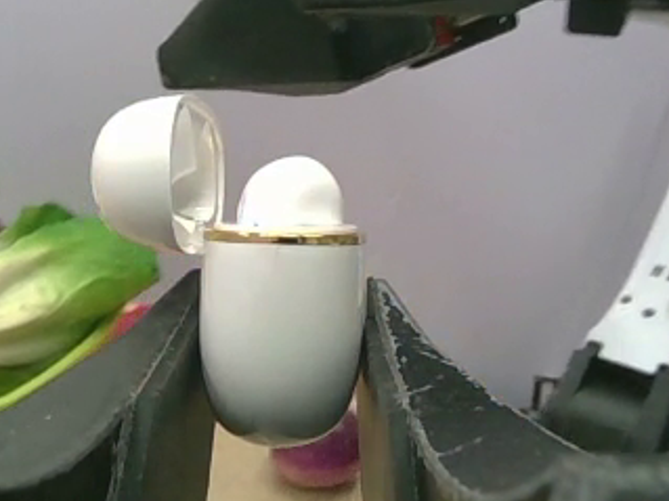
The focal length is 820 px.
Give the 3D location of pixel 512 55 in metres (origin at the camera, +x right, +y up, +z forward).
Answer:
(0.164, 0.180, 0.741)

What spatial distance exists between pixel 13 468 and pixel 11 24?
908mm

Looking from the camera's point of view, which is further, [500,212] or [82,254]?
[500,212]

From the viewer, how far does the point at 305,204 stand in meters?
0.113

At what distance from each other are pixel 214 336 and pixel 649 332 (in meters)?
0.440

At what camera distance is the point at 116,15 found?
83.6cm

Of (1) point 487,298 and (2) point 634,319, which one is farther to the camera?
(1) point 487,298

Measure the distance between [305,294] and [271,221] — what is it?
0.039 ft

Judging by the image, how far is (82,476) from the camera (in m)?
0.066

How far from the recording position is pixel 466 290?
813 mm

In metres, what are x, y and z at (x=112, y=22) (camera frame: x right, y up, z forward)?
(-0.234, 0.240, 0.839)

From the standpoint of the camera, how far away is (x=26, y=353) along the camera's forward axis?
0.641m

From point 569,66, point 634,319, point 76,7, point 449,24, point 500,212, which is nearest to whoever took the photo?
point 449,24

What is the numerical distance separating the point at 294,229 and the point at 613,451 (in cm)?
41.2

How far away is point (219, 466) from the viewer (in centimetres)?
65.5

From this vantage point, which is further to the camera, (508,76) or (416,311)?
(416,311)

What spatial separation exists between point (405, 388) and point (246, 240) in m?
0.028

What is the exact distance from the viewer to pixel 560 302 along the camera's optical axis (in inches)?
31.21

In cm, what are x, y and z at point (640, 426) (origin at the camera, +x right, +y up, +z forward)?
(17.1, -9.8, 46.9)

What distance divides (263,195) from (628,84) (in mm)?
683

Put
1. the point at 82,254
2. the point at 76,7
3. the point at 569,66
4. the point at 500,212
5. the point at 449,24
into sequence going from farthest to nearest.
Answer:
1. the point at 76,7
2. the point at 500,212
3. the point at 569,66
4. the point at 82,254
5. the point at 449,24

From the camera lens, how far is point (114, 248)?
2.235 feet

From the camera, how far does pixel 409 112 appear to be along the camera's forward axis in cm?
77.9
